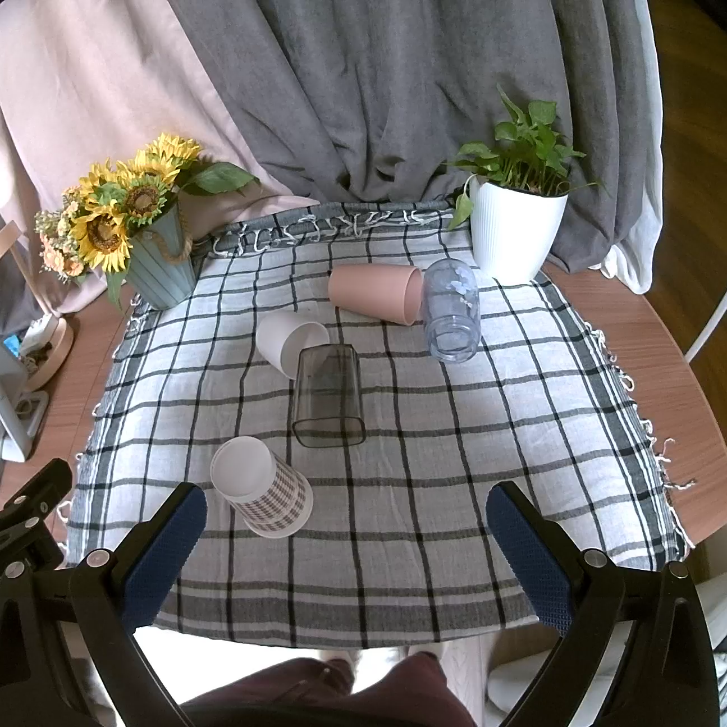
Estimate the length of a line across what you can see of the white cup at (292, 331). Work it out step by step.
Actual size ≈ 6.6 cm
Edge pixels: (266, 360), (308, 316)
Apparent size = sqrt((308 - 266)^2 + (360 - 316)^2) = 61 px
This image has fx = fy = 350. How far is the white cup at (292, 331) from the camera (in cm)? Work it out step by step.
Distance = focal length * actual size / apparent size = 350 * 6.6 / 61 = 37.9 cm
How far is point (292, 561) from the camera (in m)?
0.283
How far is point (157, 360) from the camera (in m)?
0.455
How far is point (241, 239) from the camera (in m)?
0.570
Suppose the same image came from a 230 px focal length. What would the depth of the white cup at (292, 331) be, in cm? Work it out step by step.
Distance = focal length * actual size / apparent size = 230 * 6.6 / 61 = 24.9 cm
